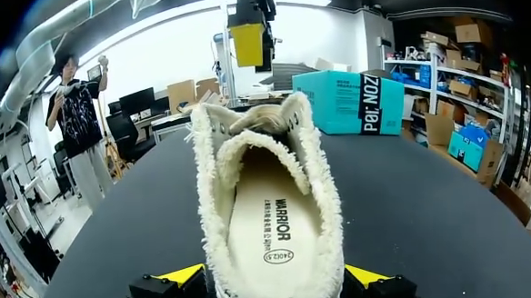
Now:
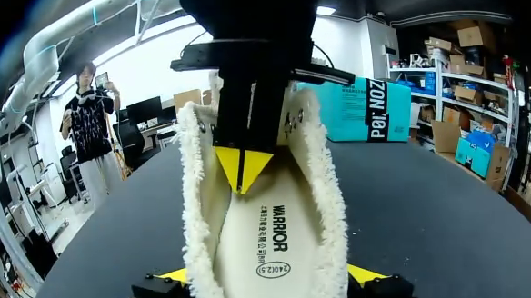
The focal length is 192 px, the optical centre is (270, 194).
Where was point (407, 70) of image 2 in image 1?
[402, 62]
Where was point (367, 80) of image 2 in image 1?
[362, 76]
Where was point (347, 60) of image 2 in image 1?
[342, 51]
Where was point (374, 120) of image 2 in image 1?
[367, 114]
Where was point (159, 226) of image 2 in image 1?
[166, 219]
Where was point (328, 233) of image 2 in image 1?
[327, 224]
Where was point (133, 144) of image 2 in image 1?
[126, 137]
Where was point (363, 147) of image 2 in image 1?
[356, 140]
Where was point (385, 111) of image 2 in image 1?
[378, 105]
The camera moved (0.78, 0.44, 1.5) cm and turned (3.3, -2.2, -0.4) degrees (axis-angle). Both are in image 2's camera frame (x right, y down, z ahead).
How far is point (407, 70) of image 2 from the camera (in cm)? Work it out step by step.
Match in image 1: (402, 62)
Lens distortion: too large to triangulate
Estimated depth ≈ 198.7 cm
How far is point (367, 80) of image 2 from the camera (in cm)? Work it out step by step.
Match in image 1: (362, 76)
Lens distortion: too large to triangulate
Estimated depth ≈ 31.0 cm
